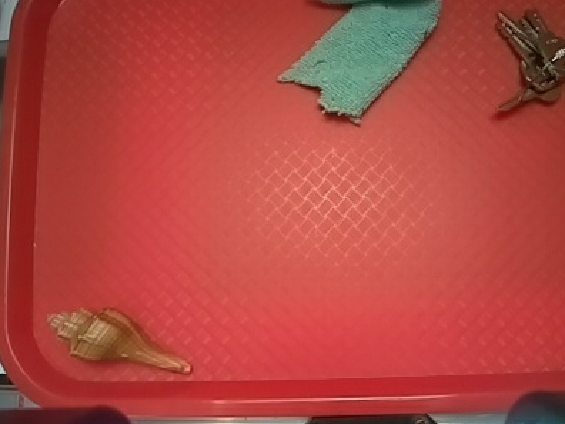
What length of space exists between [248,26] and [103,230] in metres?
0.164

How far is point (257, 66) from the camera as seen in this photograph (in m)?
0.318

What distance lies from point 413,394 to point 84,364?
0.202 meters

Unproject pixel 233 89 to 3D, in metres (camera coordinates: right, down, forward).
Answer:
(-0.032, -0.079, 0.316)

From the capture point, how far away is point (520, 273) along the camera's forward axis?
0.281m

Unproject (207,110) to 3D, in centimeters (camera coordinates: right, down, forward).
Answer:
(-4.8, -6.5, 31.4)

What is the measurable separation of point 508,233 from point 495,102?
86 mm

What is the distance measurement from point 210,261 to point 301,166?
0.273 feet

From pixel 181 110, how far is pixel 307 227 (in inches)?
4.41

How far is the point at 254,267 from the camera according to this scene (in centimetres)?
29.2

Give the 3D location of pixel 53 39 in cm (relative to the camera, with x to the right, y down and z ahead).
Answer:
(-15.7, -11.8, 33.3)

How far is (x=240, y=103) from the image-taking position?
12.36 inches

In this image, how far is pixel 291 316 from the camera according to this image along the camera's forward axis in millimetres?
285

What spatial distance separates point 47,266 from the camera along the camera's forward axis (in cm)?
30.2

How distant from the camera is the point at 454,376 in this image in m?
0.271

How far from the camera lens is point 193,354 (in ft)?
0.931

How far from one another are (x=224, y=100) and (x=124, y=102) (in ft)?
0.217

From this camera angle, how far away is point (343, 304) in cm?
28.4
